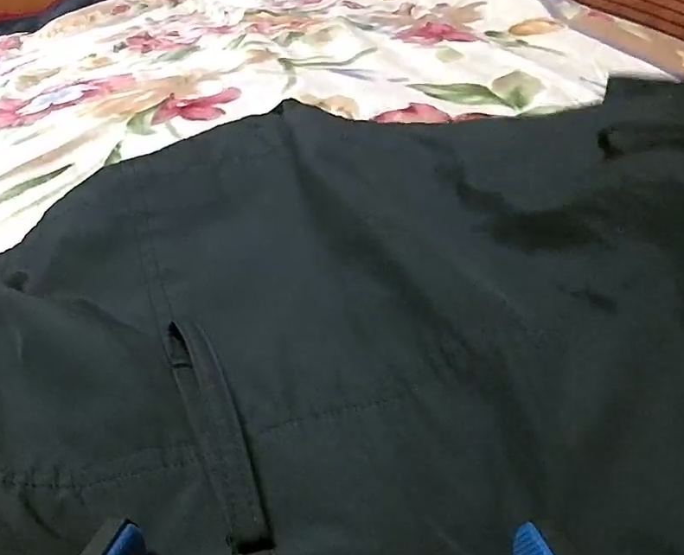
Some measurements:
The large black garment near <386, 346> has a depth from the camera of 178 mm.
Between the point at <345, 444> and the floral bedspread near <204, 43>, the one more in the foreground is the point at <345, 444>.
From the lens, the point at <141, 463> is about 143 mm away.
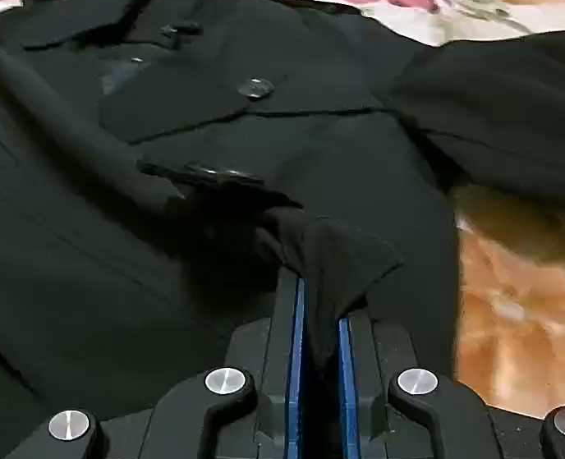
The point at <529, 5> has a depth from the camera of 545 mm.
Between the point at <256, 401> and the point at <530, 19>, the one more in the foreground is the point at <256, 401>.
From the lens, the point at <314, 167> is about 266 mm away.
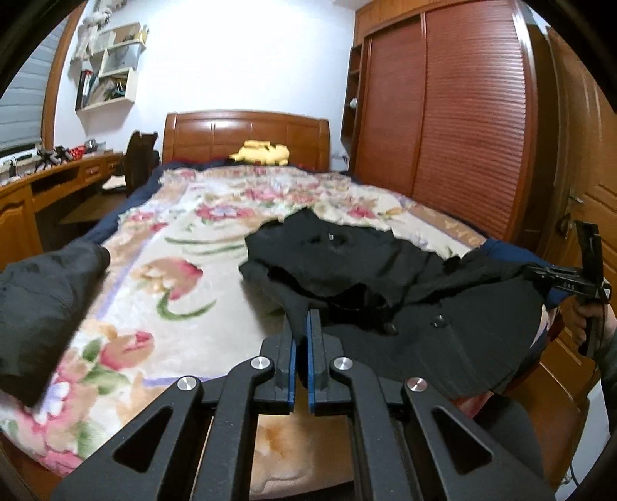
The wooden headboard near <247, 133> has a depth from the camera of 1747 mm.
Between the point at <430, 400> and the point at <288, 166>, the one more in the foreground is the point at <430, 400>.
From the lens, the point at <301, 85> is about 1751 mm away.
